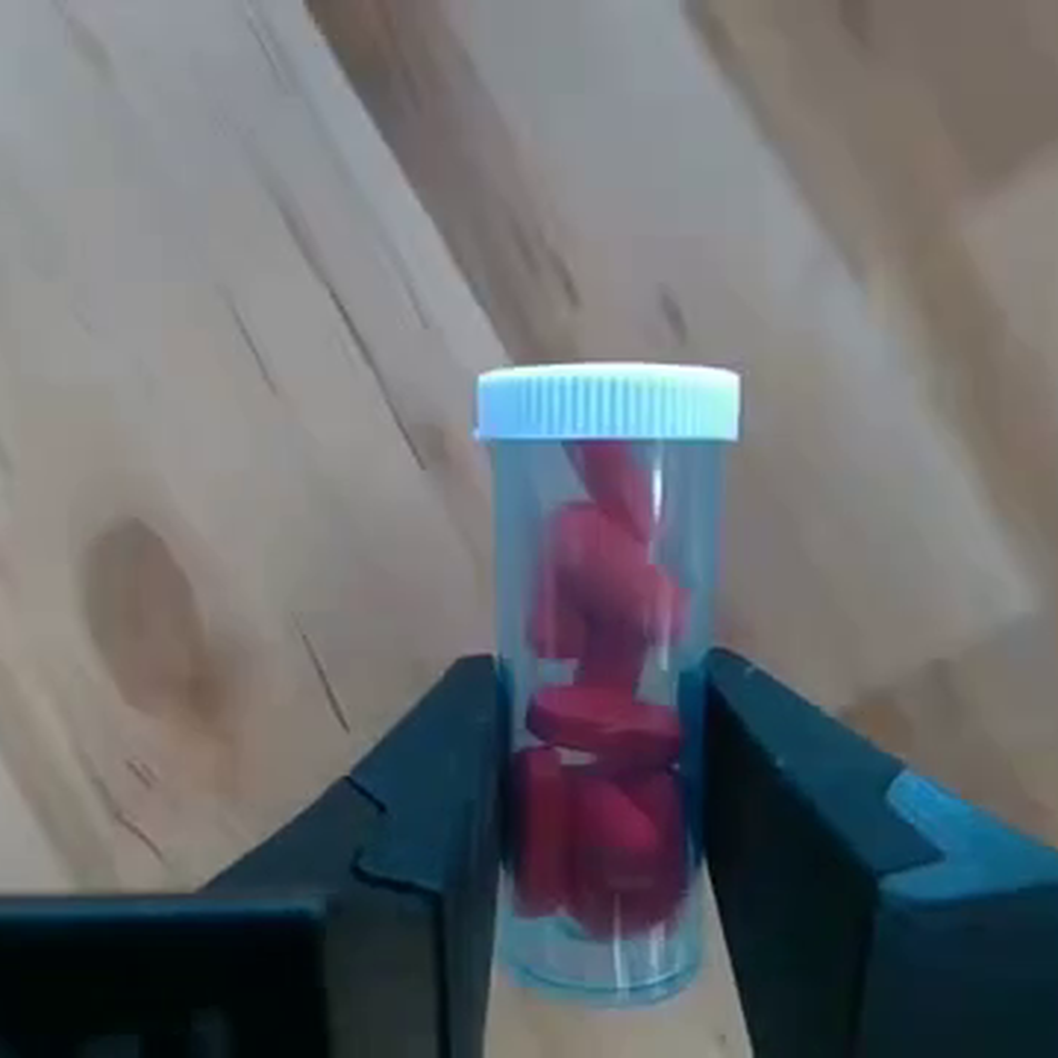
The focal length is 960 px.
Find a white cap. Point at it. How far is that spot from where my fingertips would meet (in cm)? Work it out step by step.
Where the fingertips would meet: pixel (603, 691), depth ~ 10.9 cm
White cap: pixel (559, 401), depth ~ 8.9 cm
Forward = object depth - fingertip depth = 8.9 - 10.9 = -2.0 cm
Right of the fingertips ~ -0.6 cm
Down from the fingertips ~ -3.0 cm
Distance = sqrt(forward**2 + right**2 + down**2) = sqrt((-2.0)**2 + (-0.6)**2 + (-3.0)**2) = 3.7 cm
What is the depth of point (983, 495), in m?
0.12
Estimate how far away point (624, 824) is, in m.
0.09
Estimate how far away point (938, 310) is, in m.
0.12
